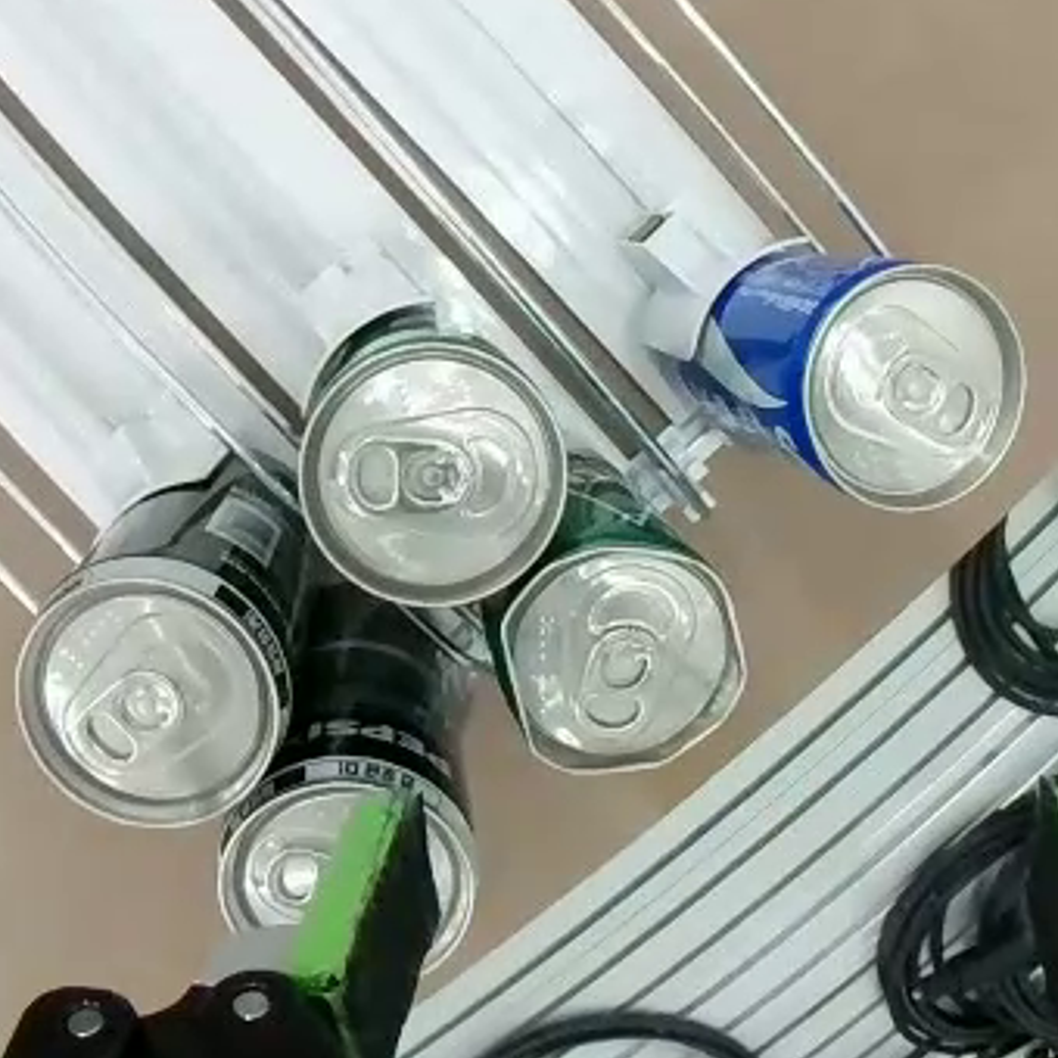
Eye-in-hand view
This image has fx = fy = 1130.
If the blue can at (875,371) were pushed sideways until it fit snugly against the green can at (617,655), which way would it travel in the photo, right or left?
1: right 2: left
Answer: 2
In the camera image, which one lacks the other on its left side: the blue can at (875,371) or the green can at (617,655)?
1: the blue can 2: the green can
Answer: 2
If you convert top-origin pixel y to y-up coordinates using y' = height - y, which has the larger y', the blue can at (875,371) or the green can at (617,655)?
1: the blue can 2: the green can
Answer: 1
